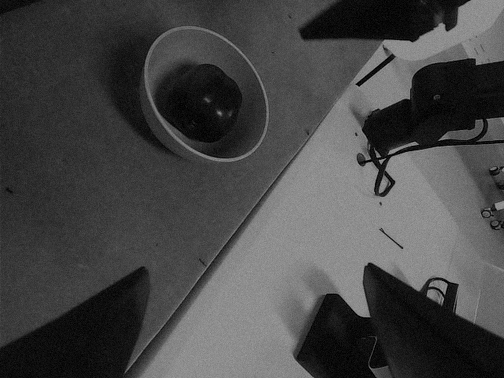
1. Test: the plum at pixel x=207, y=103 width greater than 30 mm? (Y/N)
Y
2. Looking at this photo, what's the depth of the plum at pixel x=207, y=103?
307 mm
